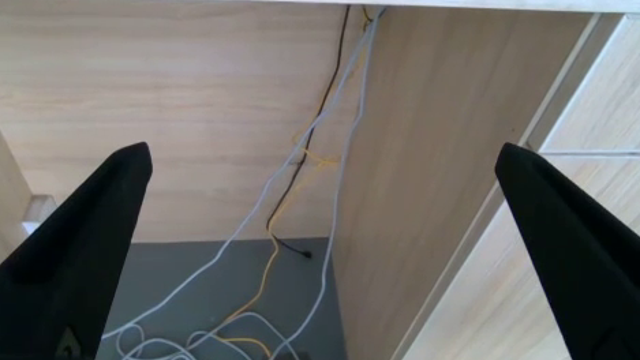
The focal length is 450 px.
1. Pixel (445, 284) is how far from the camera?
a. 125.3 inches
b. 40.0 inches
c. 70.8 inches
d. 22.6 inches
d
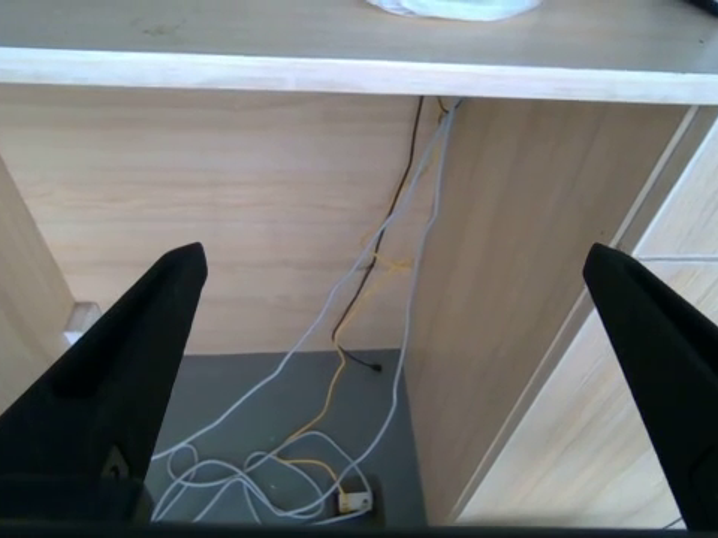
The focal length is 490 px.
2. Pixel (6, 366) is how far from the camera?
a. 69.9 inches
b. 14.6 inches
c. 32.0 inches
c
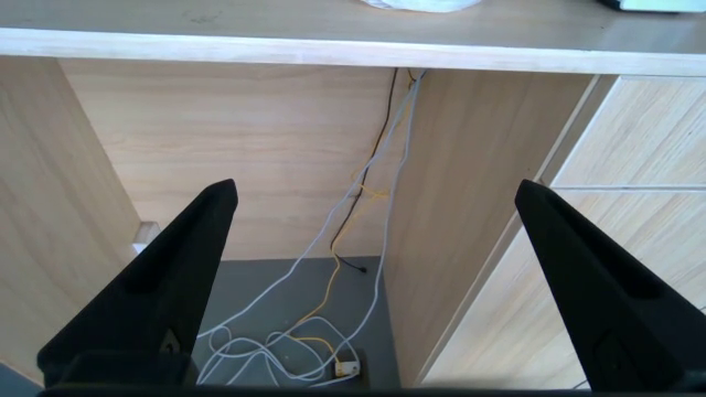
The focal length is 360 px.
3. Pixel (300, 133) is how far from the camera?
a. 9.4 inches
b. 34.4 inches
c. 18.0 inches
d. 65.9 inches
b
